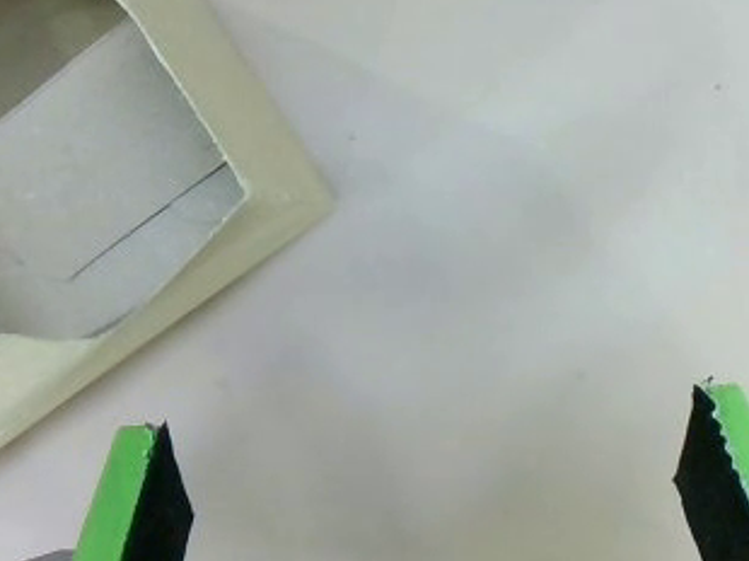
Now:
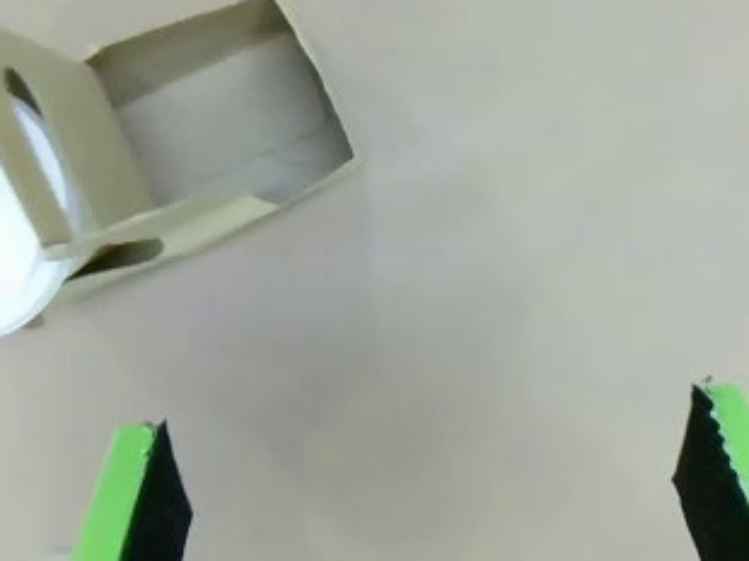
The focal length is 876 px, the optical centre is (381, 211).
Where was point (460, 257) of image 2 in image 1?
[535, 340]
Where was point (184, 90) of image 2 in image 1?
[14, 135]
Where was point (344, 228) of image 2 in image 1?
[313, 325]
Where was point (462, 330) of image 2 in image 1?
[562, 471]
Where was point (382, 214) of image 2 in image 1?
[378, 286]
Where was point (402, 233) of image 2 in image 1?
[420, 315]
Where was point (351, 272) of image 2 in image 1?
[341, 401]
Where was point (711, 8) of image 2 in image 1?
out of view
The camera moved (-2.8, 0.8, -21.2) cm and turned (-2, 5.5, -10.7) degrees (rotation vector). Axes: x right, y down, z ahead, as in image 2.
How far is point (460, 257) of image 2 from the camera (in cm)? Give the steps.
Same point in image 1: (535, 340)
Lens distortion: small
Without the rotation = (535, 340) rotated by (2, -5.5, 10.7) degrees = (426, 326)
Disparity in y = 326 - 257 = 69 px
Pixels from centre = 326 - 211 = 115 px
Depth = (focal length * move down - pixels from centre * move ahead) / disparity = (876 * 0.8 - 115 * (-21.2)) / 69 = (700.8 - (-2438)) / 69 = 3138.8 / 69 = 45.5 cm
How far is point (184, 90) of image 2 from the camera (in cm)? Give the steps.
Same point in image 1: (14, 135)
Lens distortion: too large to triangulate
Depth by eye ~ 45.9 cm
